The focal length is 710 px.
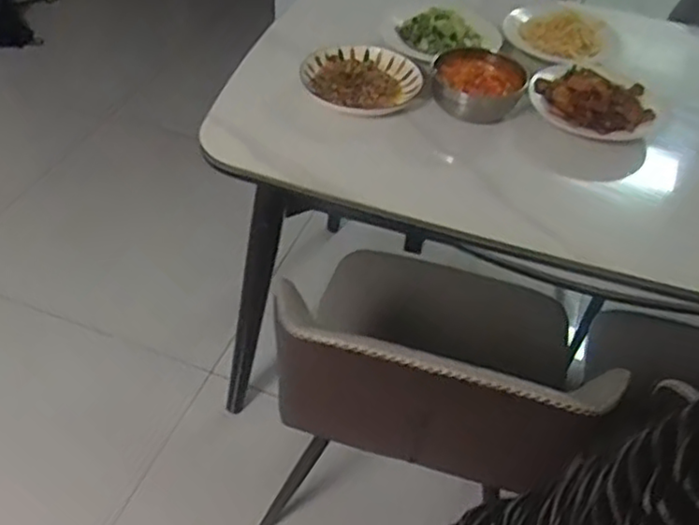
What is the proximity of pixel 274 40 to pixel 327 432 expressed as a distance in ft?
2.250

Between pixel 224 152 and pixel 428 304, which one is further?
pixel 428 304

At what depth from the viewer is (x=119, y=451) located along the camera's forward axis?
5.041 ft

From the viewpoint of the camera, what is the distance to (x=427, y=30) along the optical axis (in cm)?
126.8

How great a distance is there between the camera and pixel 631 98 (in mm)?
1171

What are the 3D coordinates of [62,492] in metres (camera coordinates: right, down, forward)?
(-0.614, 0.492, 1.508)

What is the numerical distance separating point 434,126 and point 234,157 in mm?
333

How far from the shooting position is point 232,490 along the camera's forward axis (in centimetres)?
153.9

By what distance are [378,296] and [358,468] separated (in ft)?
1.185

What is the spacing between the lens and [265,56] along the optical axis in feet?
3.878

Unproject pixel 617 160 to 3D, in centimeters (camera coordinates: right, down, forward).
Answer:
(42.4, -16.1, 112.2)

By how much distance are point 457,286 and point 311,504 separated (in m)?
0.553

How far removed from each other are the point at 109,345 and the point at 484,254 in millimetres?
971

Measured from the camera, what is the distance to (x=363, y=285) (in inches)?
54.42

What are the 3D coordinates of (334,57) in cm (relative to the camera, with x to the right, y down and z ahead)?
(-2.6, -35.3, 122.5)

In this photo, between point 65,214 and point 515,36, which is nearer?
point 515,36

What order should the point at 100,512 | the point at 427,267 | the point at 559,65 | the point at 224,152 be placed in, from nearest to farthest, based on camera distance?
the point at 224,152 < the point at 559,65 < the point at 427,267 < the point at 100,512

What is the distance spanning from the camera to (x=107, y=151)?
2162 millimetres

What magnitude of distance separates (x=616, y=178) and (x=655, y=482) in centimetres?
95.8

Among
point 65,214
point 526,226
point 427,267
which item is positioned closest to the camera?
point 526,226

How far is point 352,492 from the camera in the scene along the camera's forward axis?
1.455m

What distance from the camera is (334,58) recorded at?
48.08 inches

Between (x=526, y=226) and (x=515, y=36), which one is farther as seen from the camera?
(x=515, y=36)
